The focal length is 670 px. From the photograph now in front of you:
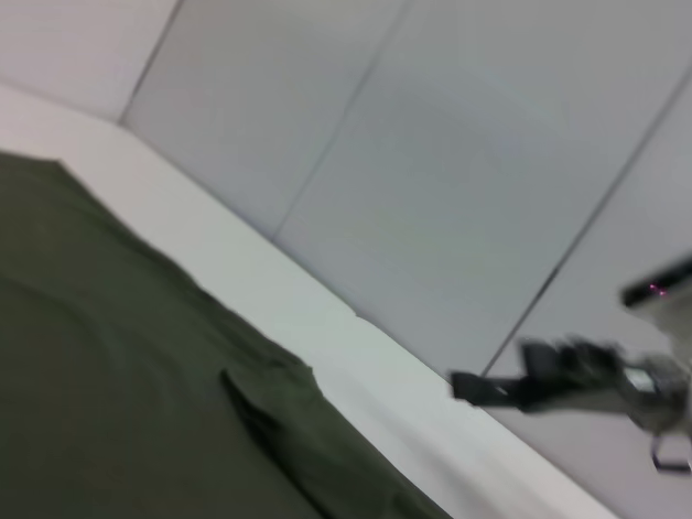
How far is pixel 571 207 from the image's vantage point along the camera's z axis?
33.62 inches

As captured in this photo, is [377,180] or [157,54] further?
[157,54]

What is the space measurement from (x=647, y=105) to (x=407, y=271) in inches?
14.29

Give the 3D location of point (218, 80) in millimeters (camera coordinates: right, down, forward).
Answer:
(-208, -292, 1102)

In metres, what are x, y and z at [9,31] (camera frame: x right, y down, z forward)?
(-0.473, -0.321, 0.948)

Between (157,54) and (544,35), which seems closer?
(544,35)

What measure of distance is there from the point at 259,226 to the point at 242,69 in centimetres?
25.6

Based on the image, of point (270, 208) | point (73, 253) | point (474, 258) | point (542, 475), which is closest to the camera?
point (73, 253)

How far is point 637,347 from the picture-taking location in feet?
2.65

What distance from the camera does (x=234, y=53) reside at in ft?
3.58

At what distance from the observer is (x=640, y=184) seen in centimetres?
82.2

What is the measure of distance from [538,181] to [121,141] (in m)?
0.65

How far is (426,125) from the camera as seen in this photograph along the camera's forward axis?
0.94 meters

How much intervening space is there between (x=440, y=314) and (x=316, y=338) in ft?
0.77

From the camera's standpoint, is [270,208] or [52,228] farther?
[270,208]

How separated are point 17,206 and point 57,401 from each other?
0.939 feet

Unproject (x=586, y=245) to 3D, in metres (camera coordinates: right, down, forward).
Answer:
(0.298, -0.018, 0.843)

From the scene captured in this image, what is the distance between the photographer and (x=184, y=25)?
113.2 cm

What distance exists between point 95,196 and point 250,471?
0.43 metres

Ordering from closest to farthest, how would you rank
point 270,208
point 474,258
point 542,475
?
point 542,475
point 474,258
point 270,208

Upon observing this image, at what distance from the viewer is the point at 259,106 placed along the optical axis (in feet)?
3.50

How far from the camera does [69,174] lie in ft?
2.44

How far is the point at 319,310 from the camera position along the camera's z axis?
0.86 metres
